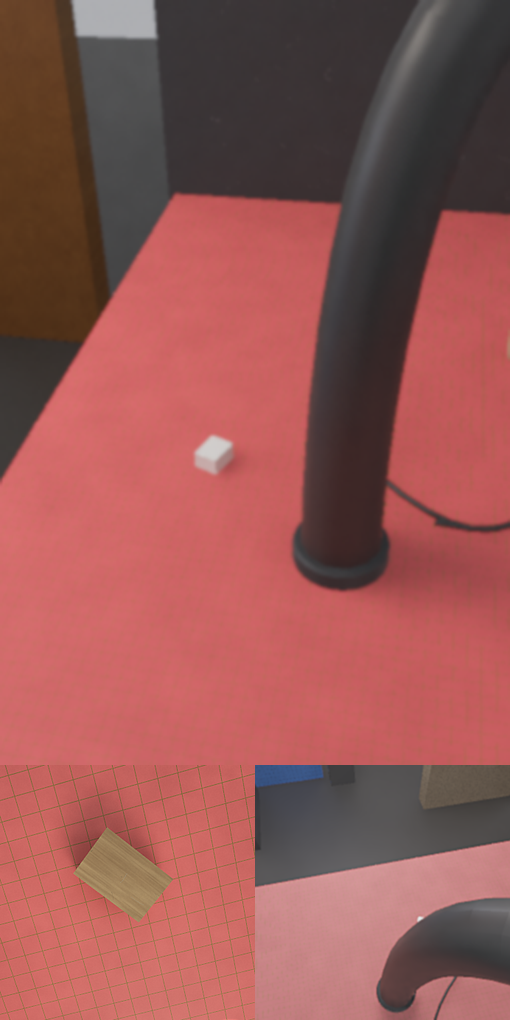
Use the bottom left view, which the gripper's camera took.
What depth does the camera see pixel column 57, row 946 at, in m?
0.158 metres
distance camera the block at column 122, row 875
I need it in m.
0.134 metres
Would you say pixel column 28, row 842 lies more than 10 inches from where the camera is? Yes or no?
no
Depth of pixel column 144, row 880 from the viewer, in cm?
13.6 centimetres
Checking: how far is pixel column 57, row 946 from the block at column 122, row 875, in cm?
6.4 centimetres
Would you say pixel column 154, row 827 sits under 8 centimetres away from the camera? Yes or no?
no
